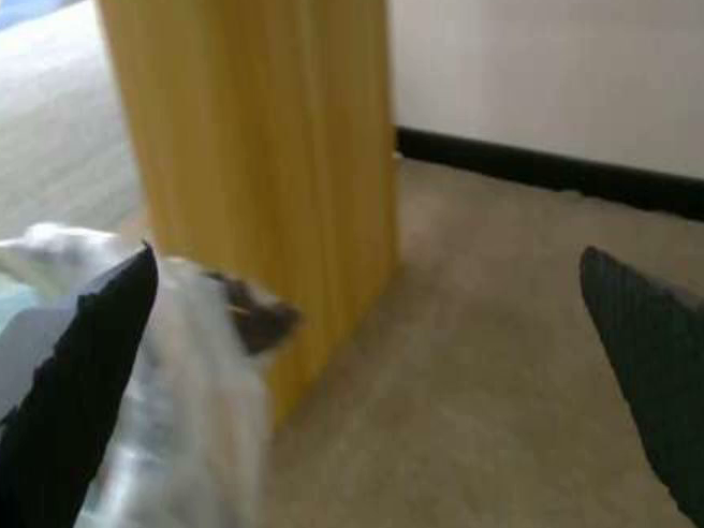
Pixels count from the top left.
the point at x=441, y=54 to the point at x=345, y=319 depth separation = 24.9 centimetres
distant one of the point at x=647, y=108, the point at x=645, y=323 = the point at x=647, y=108
z offset the point at x=85, y=132 from the point at x=571, y=278 = 54.6 centimetres
distance camera to the point at x=655, y=499 = 51.9 centimetres
